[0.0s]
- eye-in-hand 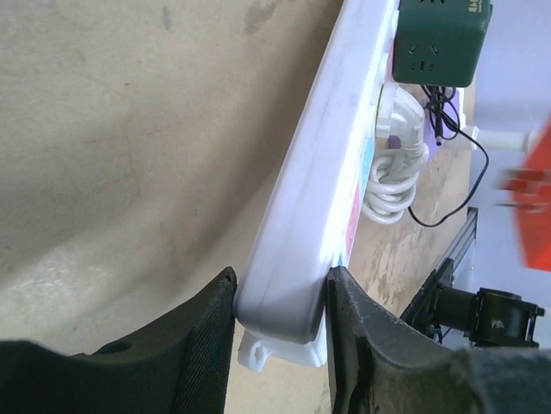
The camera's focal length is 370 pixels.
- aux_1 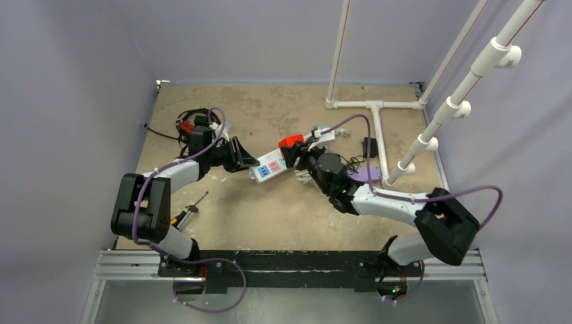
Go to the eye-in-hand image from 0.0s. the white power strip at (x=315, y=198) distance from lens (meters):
0.145
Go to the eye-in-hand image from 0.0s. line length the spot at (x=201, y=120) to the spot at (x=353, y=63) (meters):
0.085
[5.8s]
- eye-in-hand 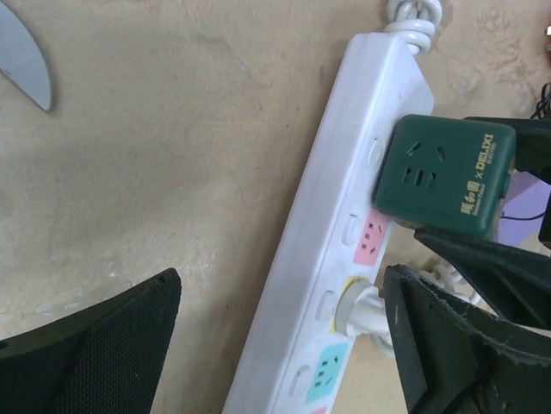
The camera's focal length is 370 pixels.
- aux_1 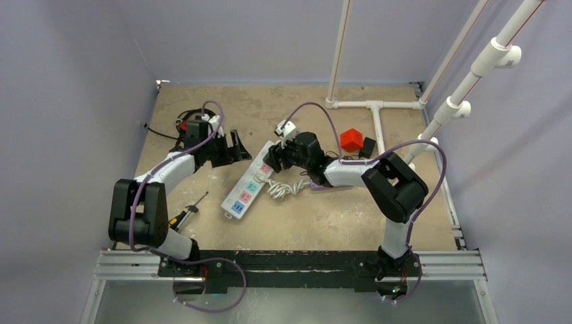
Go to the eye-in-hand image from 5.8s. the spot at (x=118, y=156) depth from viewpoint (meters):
0.174
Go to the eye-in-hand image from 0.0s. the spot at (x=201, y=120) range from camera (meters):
0.203
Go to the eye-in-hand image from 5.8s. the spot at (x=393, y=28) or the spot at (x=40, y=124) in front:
spot at (x=40, y=124)
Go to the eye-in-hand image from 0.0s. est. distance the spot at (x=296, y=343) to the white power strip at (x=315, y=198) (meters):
0.054
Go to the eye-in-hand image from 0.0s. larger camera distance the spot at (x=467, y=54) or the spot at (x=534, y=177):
spot at (x=467, y=54)
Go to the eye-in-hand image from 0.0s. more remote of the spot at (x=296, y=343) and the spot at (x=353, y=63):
spot at (x=353, y=63)
